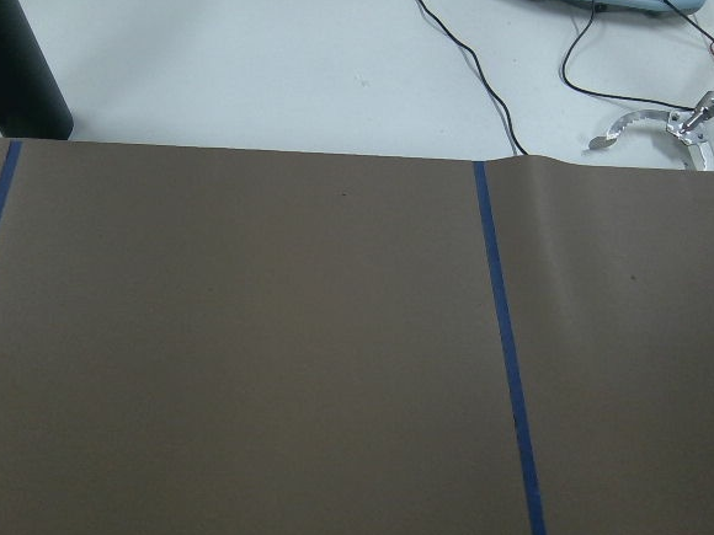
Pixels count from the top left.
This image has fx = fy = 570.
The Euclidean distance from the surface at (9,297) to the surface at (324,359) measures 24 cm.
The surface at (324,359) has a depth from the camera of 42 cm.
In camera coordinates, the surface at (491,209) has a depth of 50 cm.
